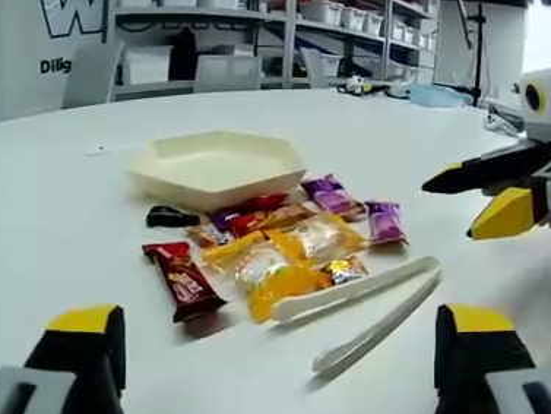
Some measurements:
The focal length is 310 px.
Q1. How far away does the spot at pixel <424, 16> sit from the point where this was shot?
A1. Roughly 347.8 centimeters

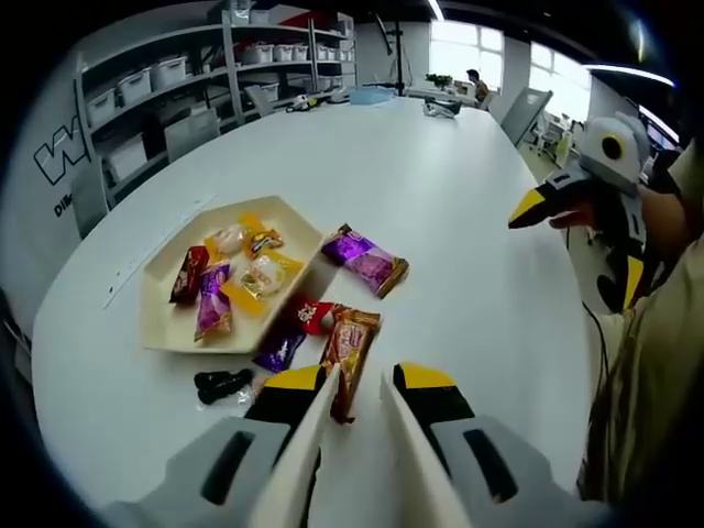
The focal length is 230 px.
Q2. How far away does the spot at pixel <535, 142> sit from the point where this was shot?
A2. Roughly 331.2 centimeters

